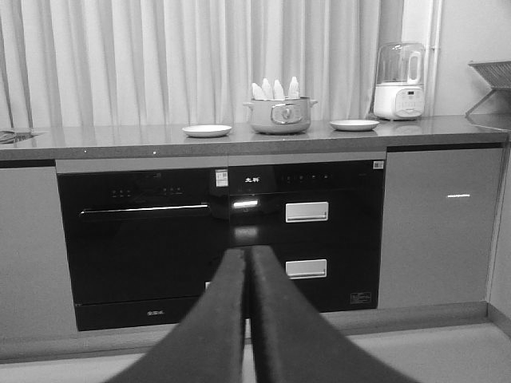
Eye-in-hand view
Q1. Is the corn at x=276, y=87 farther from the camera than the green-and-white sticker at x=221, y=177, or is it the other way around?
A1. The corn

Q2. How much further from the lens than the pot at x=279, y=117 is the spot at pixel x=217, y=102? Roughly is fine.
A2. 0.5m

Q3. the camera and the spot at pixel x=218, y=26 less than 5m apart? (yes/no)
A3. Yes

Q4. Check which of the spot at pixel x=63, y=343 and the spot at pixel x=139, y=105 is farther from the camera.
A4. The spot at pixel x=139, y=105

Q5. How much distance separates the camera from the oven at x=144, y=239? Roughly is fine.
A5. 1.4m

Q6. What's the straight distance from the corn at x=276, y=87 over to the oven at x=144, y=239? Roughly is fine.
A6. 0.8m

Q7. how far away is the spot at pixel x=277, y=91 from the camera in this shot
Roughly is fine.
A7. 1.6m

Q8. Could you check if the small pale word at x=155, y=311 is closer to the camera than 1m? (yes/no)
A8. No

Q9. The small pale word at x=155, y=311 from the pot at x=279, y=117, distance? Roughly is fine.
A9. 0.9m

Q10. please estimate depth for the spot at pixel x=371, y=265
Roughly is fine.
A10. 1.6m

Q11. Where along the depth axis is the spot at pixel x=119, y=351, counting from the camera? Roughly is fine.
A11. 1.5m

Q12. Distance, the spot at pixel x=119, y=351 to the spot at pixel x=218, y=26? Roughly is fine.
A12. 1.5m

